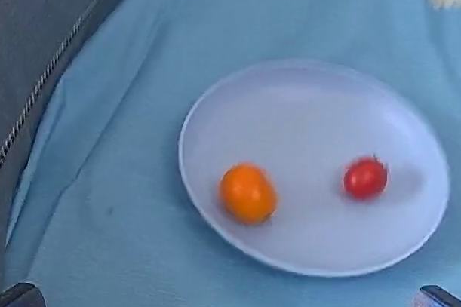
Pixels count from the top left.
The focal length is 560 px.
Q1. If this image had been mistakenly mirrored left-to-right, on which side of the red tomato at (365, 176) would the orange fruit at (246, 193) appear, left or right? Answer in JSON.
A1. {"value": "right"}

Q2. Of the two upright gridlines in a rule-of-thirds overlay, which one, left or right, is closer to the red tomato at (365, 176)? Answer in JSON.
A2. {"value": "right"}

